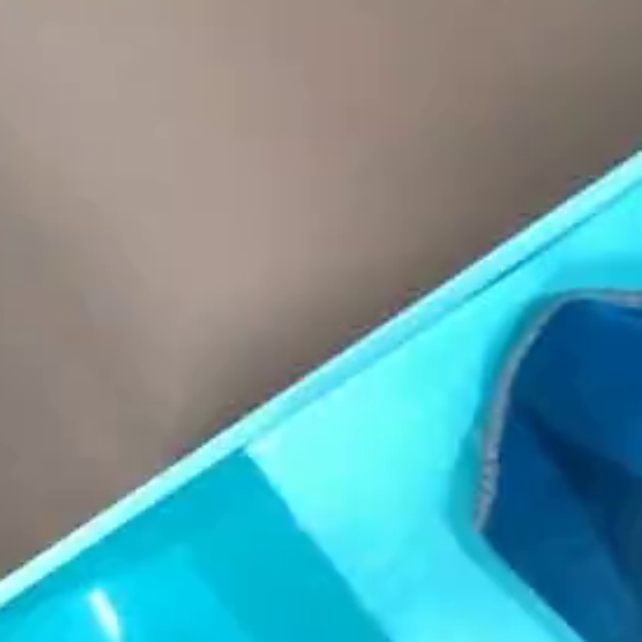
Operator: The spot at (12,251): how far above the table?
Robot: about 0 mm
